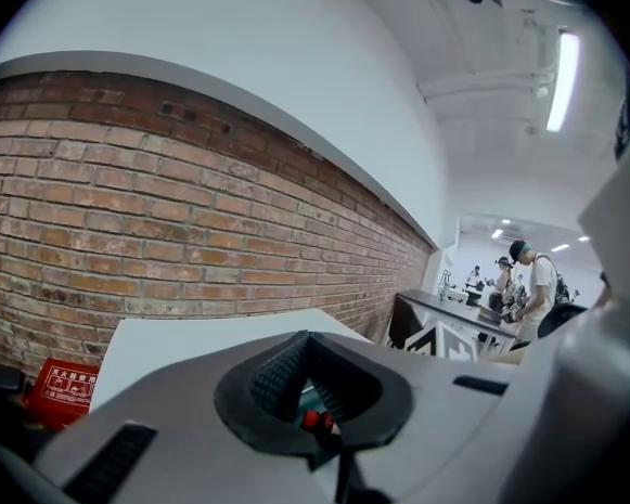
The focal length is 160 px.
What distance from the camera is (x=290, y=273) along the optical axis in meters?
0.670

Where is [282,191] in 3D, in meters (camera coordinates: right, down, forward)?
(-0.119, -0.226, 0.576)

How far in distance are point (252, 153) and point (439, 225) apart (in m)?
2.524

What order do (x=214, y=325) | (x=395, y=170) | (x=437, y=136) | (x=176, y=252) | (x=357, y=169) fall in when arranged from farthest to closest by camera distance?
(x=437, y=136), (x=395, y=170), (x=357, y=169), (x=214, y=325), (x=176, y=252)

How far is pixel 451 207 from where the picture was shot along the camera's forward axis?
226.8cm

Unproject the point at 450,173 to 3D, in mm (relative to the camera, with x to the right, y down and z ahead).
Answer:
(2461, -1404, 2333)

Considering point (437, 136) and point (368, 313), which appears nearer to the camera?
point (368, 313)

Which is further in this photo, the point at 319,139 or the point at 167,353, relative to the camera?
the point at 319,139

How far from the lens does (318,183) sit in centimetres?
67.7

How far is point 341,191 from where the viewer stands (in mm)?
775

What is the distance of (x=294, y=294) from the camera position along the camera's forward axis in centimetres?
70.6

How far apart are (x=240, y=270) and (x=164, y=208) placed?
0.305 meters

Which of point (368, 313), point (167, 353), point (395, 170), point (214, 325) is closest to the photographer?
point (167, 353)

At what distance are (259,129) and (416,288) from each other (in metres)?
2.699

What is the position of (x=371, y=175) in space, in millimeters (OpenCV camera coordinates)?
(260, -352, 692)

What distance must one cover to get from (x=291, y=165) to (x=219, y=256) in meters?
0.419

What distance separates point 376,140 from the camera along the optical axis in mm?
682

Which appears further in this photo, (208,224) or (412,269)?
(412,269)

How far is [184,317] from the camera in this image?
42.2 cm

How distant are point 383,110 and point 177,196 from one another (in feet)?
3.374

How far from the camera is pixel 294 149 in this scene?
568mm

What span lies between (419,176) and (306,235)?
3.714 feet

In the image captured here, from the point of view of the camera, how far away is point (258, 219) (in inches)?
21.23
